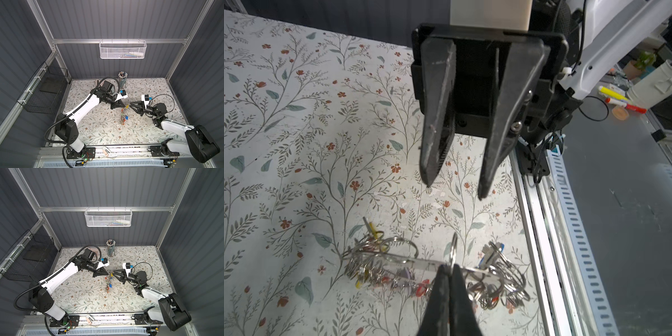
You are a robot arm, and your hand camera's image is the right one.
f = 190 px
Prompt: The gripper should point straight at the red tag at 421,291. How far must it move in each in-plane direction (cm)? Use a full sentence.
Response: Centering the claw on the red tag at 421,291 means moving it 3.7 centimetres left and 19.1 centimetres down.

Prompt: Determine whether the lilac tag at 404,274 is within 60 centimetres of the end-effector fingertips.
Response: Yes.

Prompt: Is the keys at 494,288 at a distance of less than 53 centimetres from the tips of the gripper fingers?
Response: Yes.

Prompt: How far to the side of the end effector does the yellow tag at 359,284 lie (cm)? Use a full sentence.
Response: Seen from the wrist camera, the yellow tag at 359,284 is offset from the fingertips by 12.5 centimetres left.

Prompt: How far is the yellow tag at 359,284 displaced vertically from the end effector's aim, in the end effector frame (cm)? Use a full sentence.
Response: According to the wrist camera, the yellow tag at 359,284 sits relative to the claw's center line at 17.1 centimetres down.

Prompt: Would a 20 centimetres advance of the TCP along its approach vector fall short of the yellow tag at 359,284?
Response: No.

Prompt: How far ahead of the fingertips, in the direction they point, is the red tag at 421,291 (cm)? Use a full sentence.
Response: In the gripper's forward direction, the gap from the tips to the red tag at 421,291 measures 11.3 centimetres.

